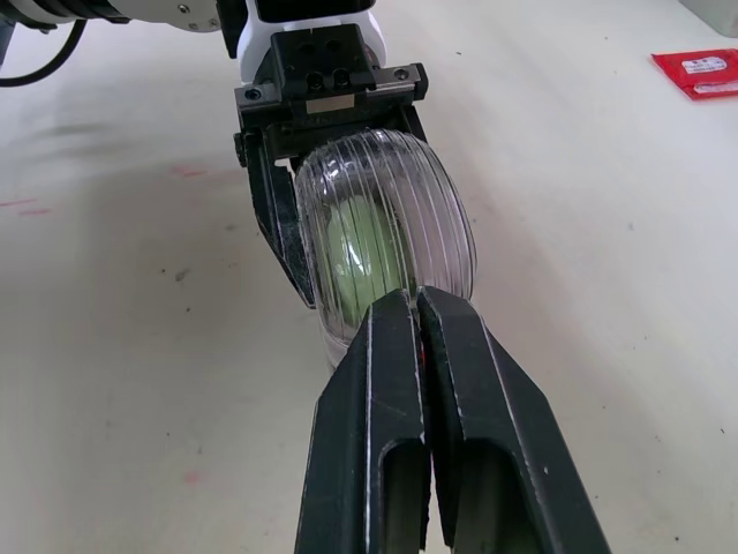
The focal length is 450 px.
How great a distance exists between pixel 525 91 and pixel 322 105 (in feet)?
0.772

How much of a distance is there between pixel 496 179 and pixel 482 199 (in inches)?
0.83

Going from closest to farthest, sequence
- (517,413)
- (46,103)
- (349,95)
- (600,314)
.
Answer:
(517,413) → (349,95) → (600,314) → (46,103)

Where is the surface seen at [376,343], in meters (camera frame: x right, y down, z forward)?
(0.001, 0.011, 0.072)

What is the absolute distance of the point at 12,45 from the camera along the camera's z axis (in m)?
0.363

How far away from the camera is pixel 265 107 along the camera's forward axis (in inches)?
6.25

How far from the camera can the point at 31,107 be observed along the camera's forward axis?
1.071 ft

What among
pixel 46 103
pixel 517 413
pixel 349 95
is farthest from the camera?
pixel 46 103

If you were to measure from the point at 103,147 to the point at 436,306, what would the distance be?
1.005 feet

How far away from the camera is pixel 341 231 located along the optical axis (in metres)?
0.123

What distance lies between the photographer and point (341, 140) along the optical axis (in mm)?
138

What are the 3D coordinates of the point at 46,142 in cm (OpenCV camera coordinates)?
(-22.1, -9.2, 30.3)

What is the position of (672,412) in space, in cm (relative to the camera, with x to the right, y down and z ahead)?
(13.4, 6.0, 19.4)

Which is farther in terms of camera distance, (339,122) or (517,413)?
(339,122)

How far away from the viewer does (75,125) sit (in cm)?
31.4

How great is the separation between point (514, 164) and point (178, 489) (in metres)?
0.258

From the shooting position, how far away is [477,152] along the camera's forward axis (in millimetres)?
295

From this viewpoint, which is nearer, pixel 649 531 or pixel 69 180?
pixel 649 531

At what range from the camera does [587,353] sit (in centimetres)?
21.0

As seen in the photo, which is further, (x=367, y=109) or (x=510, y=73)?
(x=510, y=73)

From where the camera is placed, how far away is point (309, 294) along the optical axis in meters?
0.144

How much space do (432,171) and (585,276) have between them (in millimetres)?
146

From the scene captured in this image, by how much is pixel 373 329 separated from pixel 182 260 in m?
0.197
